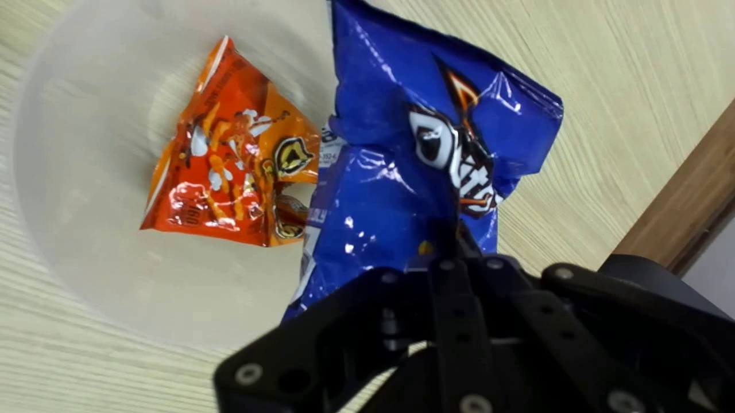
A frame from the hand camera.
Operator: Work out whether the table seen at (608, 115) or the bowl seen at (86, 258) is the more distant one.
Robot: the table
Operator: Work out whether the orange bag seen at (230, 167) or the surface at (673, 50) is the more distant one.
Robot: the surface at (673, 50)
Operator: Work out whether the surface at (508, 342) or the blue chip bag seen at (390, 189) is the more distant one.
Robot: the blue chip bag seen at (390, 189)
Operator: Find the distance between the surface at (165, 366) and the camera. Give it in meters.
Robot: around 0.320 m
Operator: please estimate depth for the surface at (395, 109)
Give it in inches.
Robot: around 5.6 in
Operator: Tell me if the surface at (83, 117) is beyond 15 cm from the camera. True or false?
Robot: true
